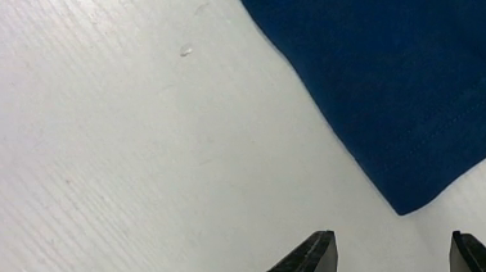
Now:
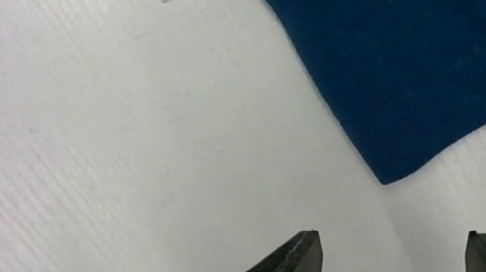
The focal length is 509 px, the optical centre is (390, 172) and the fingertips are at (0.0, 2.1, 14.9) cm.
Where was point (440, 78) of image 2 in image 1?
[449, 111]
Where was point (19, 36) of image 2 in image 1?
[53, 96]
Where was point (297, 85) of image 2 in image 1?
[312, 126]
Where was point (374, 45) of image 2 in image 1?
[383, 84]
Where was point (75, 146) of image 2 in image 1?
[108, 194]
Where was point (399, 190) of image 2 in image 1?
[414, 218]
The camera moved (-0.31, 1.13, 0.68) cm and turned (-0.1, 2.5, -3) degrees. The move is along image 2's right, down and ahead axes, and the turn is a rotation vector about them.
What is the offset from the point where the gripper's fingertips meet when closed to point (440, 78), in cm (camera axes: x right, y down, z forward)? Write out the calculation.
In image 1: (449, 111)
Lens distortion: small
Corrected for the turn = (449, 111) rotated by (0.1, -2.5, 3) degrees = (430, 113)
Disparity in y = 113 - 78 = 35 px
Pixels from centre = 113 - 172 = -59 px
Depth = (focal length · move down - pixels from centre · move ahead) / disparity = (509 · 1.13 - (-59) · 0.68) / 35 = (575.17 - (-40.12)) / 35 = 615.29 / 35 = 17.6 cm
Right of the camera = (x - centre x) · depth / focal length = (440 - 390) · 17.6 / 509 = 1.7 cm
Down from the camera = (y - centre y) · depth / focal length = (78 - 172) · 17.6 / 509 = -3.3 cm
From the fingertips = (right, down, depth) - fingertips = (1.7, -3.3, 17.6) - (0.0, 2.1, 14.9) = (1.7, -5.4, 2.7) cm
Between the fingers? no
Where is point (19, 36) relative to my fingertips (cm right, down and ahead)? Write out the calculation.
In image 1: (53, 96)
Lens distortion: small
Corrected for the turn = (53, 96) rotated by (0.1, -2.5, 3) degrees = (25, 74)
Disparity in y = 74 - 36 = 38 px
Pixels from centre = 74 - 172 = -98 px
Depth = (focal length · move down - pixels from centre · move ahead) / disparity = (509 · 1.13 - (-98) · 0.68) / 38 = (575.17 - (-66.64)) / 38 = 641.81 / 38 = 16.9 cm
Right of the camera ≈ -12.5 cm
Down from the camera ≈ -4.6 cm
From the fingertips = (right, down, depth) - fingertips = (-12.5, -4.6, 16.9) - (0.0, 2.1, 14.9) = (-12.5, -6.7, 2.0) cm
Between the fingers? no
